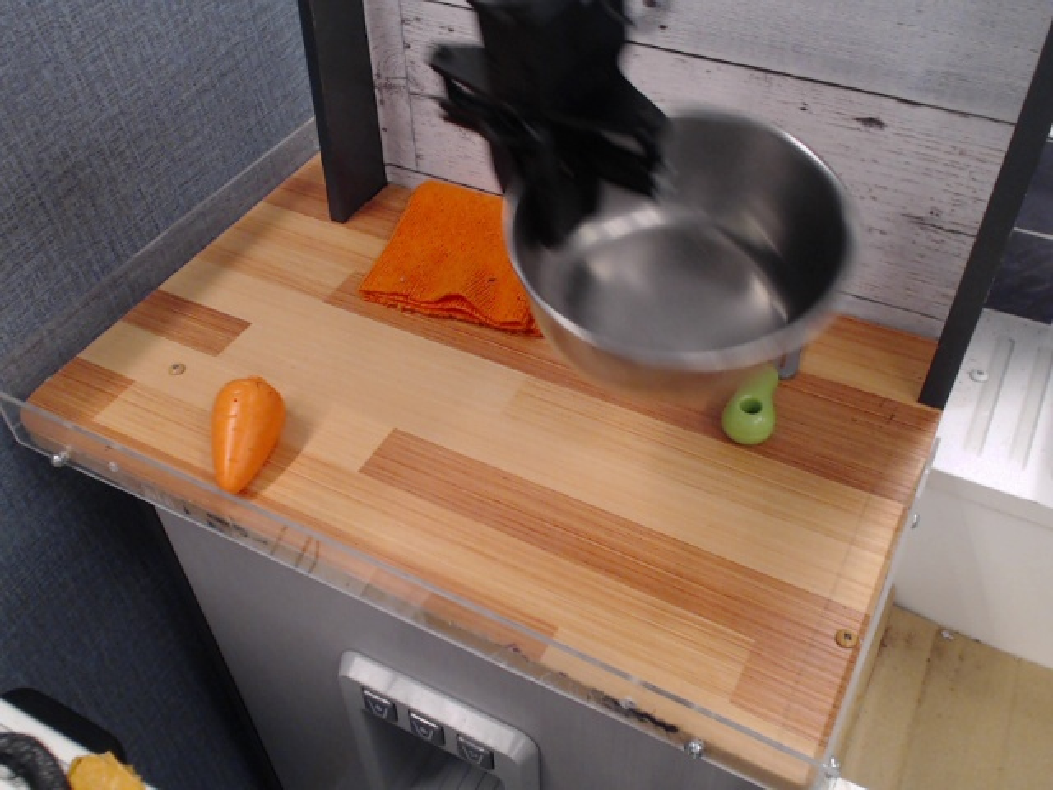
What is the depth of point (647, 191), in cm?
34.5
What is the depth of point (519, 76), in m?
0.333
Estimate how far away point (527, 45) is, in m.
0.319
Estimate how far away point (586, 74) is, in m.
0.342
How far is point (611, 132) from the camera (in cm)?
33.0
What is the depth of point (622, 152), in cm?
34.8
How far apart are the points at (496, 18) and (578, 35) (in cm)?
2.8
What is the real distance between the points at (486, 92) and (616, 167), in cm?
5.3
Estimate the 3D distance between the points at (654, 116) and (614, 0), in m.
0.043
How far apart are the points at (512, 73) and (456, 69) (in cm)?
3.6
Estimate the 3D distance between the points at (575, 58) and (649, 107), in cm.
3.0
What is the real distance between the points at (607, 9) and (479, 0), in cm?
5.3
